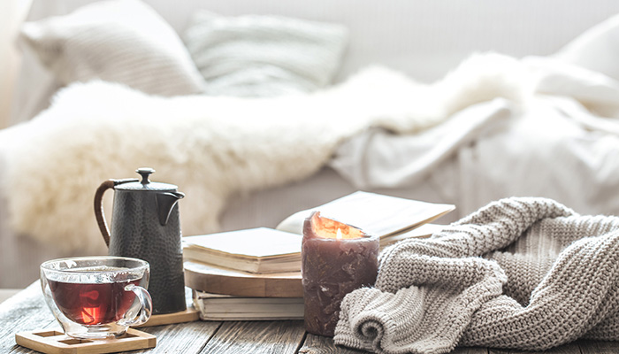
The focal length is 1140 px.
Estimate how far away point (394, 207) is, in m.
1.457
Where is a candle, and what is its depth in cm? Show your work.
Pixel: (333, 268)
Edges: (318, 334), (343, 223)
Apparent span = sqrt((343 - 318)**2 + (334 - 223)**2) = 114 px
Real span ~ 12.4 cm
Distance from the camera = focal length * real span / apparent span = 1140 * 12.4 / 114 = 124.0 cm
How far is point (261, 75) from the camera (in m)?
3.028
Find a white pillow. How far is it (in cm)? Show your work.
Pixel: (264, 53)
Edges: (188, 50), (340, 57)
Apparent span = sqrt((340 - 188)**2 + (57 - 50)**2) = 152 px
Real span ~ 42.1 cm
Distance from the camera = focal length * real span / apparent span = 1140 * 42.1 / 152 = 315.8 cm
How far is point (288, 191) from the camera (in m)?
2.301
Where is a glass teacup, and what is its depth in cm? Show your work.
Pixel: (97, 295)
Edges: (42, 288), (151, 300)
Apparent span = sqrt((151 - 42)**2 + (300 - 288)**2) = 110 px
Real span ~ 11.4 cm
Distance from the camera = focal length * real span / apparent span = 1140 * 11.4 / 110 = 118.1 cm
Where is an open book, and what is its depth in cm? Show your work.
Pixel: (289, 234)
Edges: (186, 257), (451, 204)
Apparent span = sqrt((451 - 186)**2 + (257 - 204)**2) = 270 px
Real span ~ 33.7 cm
Distance from the camera = focal length * real span / apparent span = 1140 * 33.7 / 270 = 142.3 cm
